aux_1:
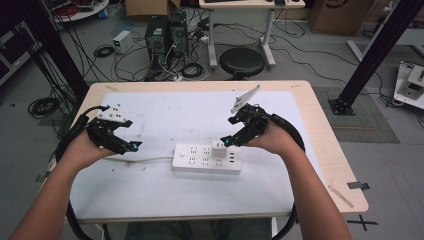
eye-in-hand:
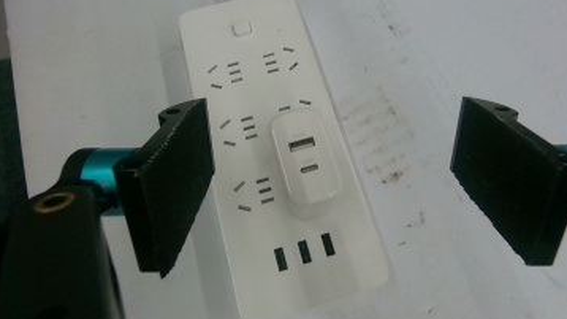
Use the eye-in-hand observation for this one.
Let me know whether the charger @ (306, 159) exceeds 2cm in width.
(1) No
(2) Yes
(2) Yes
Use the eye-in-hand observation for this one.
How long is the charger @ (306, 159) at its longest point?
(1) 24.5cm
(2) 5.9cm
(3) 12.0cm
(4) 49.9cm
(2) 5.9cm
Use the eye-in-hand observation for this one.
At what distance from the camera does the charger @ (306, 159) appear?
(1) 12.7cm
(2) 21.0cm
(2) 21.0cm
